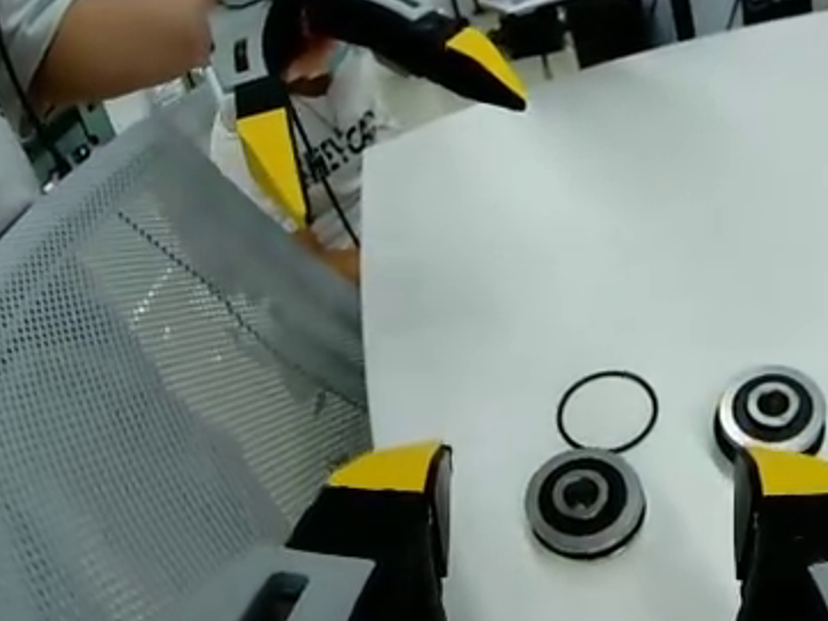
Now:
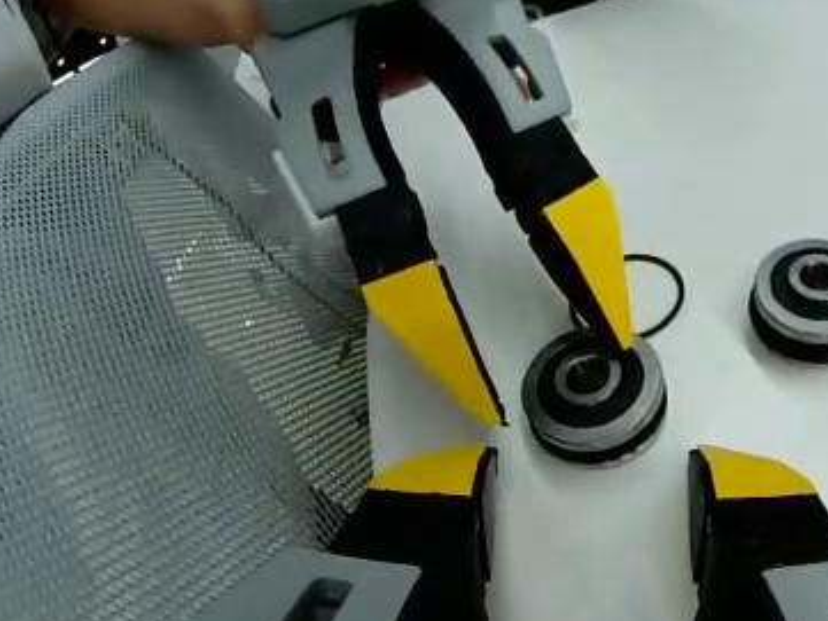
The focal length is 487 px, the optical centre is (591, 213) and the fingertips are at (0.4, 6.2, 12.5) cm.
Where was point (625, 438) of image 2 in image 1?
[613, 541]
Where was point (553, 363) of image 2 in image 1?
[551, 480]
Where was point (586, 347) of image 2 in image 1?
[578, 467]
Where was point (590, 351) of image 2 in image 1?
[582, 471]
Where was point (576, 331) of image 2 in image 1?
[569, 450]
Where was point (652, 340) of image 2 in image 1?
[629, 454]
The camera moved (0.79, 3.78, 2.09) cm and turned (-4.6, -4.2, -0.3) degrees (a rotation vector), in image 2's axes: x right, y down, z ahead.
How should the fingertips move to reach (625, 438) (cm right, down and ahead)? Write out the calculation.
Match in image 1: (613, 541)
Lens distortion: too large to triangulate
Depth by eye ≈ 12.0 cm
Right of the camera ≈ 0.9 cm
Down from the camera ≈ 6.0 cm
From the fingertips = (right, down, depth) − fingertips = (0.9, 6.0, 12.0) − (0.4, 6.2, 12.5) = (0.5, -0.2, -0.5) cm
If I closed now, would that point be between the fingertips? yes
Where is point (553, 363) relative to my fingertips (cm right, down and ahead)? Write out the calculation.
Match in image 1: (551, 480)
Lens distortion: too large to triangulate
Depth by eye ≈ 14.1 cm
Right of the camera ≈ -1.1 cm
Down from the camera ≈ 4.5 cm
From the fingertips = (right, down, depth) − fingertips = (-1.1, 4.5, 14.1) − (0.4, 6.2, 12.5) = (-1.5, -1.7, 1.6) cm
If I closed now, would that point be between the fingertips? no
